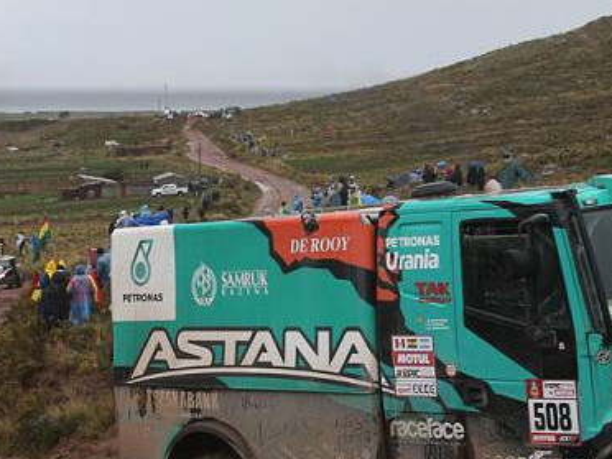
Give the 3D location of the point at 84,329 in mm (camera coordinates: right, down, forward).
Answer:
(-3630, 1671, 22179)

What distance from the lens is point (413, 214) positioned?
336 inches

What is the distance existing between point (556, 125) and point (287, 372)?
60383 mm

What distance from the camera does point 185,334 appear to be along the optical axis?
1018 centimetres

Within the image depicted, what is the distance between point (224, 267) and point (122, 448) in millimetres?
2022

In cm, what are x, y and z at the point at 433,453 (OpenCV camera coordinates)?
(86, 150, 861)

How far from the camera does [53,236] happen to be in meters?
60.5

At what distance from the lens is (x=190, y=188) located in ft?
252

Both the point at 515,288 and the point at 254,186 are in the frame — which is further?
the point at 254,186

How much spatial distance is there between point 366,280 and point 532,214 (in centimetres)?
147

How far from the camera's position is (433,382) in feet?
27.9

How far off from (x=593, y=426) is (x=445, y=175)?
3410 mm

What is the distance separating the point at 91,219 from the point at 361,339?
211ft

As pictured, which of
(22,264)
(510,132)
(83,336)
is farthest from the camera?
(510,132)

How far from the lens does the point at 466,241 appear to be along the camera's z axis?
8273mm

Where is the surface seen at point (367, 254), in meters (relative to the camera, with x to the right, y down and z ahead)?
(0.43, 0.17, 8.85)

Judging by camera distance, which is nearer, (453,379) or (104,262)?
(453,379)

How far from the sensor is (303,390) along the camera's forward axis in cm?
932

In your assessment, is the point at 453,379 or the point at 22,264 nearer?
the point at 453,379

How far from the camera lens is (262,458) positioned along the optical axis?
31.6 feet

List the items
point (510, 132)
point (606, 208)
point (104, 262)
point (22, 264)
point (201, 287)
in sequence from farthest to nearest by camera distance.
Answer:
point (510, 132), point (22, 264), point (104, 262), point (201, 287), point (606, 208)

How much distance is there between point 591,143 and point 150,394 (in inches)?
1879

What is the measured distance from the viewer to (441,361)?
8451 millimetres
